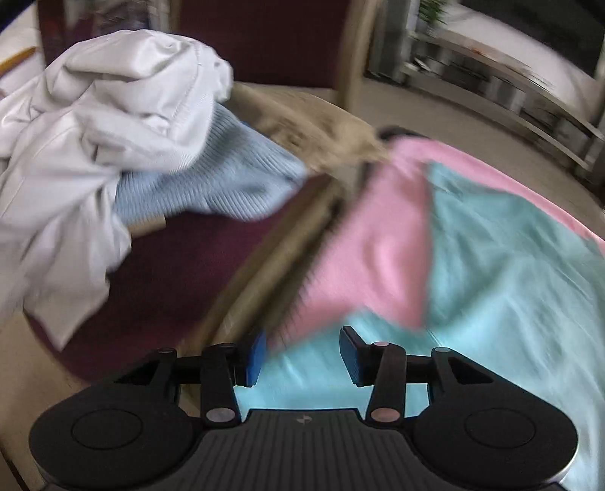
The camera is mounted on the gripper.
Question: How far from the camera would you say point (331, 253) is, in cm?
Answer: About 24.0 centimetres from the camera.

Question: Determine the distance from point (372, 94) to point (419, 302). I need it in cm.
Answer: Close to 177.4 centimetres.

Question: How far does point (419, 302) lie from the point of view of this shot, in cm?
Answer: Maybe 21.4 centimetres.

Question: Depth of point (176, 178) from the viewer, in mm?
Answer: I'd say 142 millimetres.

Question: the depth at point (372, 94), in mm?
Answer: That's 1527 millimetres.

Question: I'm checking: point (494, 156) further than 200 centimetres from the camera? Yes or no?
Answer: No.

